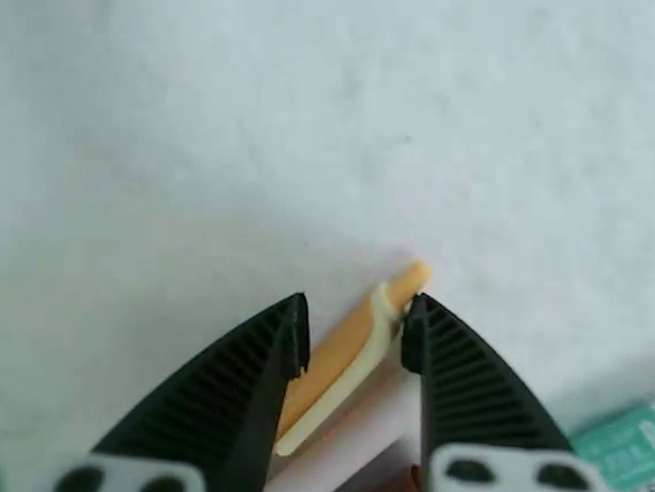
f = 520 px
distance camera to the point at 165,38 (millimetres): 139
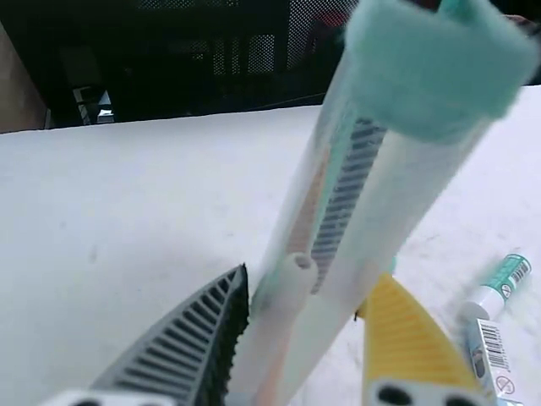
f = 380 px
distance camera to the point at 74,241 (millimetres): 321
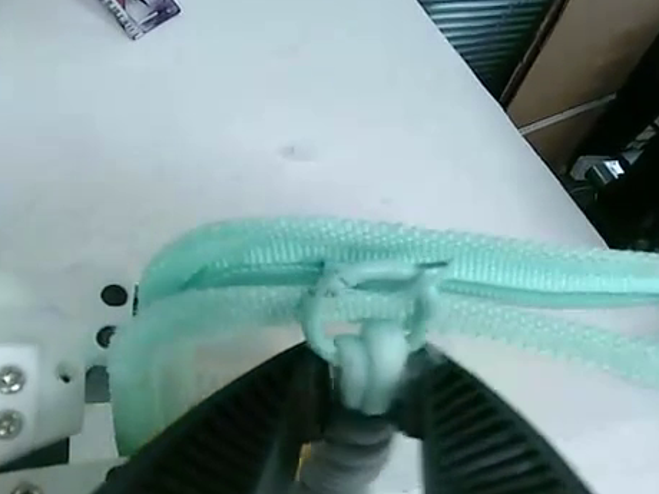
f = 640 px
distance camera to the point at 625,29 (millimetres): 1245
